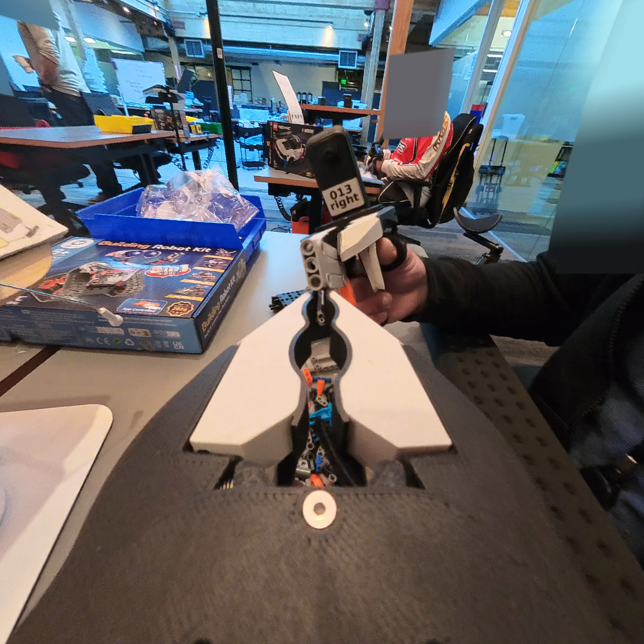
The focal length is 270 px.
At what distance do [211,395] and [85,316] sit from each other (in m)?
0.361

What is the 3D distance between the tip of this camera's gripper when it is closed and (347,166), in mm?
188

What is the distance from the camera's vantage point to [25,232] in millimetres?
206

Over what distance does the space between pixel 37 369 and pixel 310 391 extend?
33.0 cm

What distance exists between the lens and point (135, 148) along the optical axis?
2.185 meters

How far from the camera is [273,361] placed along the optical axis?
0.289 feet

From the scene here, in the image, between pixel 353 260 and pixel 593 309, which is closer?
pixel 353 260

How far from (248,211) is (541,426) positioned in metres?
0.620

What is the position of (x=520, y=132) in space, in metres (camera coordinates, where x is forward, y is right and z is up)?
(3.148, 2.308, 2.210)

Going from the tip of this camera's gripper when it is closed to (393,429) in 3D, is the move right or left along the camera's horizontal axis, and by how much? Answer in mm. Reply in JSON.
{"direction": "right", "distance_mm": 18}

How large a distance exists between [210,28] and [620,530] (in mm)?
1830

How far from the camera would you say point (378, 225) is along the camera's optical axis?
0.205 m

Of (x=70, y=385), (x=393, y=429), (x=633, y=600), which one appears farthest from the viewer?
(x=70, y=385)

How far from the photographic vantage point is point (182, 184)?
0.562 m

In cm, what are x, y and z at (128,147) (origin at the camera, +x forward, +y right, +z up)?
(213.1, -152.8, 137.4)

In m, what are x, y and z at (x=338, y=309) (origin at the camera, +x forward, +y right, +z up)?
(0.115, 0.007, 0.006)

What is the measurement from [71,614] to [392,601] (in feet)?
0.151

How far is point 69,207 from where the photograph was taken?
2.376 metres

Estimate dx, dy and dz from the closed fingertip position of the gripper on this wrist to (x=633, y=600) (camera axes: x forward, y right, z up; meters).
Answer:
(0.030, 0.209, -0.203)

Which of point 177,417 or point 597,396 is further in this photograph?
point 597,396

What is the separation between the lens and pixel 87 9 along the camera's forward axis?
4678mm

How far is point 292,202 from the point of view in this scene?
306.5 centimetres

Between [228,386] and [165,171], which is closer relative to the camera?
[228,386]

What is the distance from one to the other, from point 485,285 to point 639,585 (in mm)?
285

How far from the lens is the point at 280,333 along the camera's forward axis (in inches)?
3.96

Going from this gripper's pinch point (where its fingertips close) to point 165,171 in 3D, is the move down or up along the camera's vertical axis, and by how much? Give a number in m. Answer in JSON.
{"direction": "up", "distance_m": 1.912}

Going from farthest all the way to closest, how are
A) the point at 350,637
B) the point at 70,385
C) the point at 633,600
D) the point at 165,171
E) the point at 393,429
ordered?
the point at 165,171, the point at 70,385, the point at 633,600, the point at 393,429, the point at 350,637
